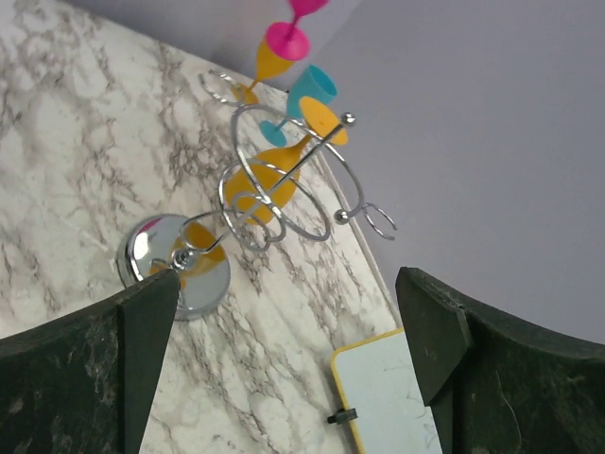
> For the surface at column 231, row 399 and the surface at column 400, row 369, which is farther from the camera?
The surface at column 400, row 369.
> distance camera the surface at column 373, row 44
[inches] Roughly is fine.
34 inches.
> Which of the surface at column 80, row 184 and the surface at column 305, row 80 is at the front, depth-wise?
The surface at column 80, row 184.
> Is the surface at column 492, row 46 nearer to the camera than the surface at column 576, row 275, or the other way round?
The surface at column 576, row 275.
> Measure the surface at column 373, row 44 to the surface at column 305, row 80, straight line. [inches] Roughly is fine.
10 inches.
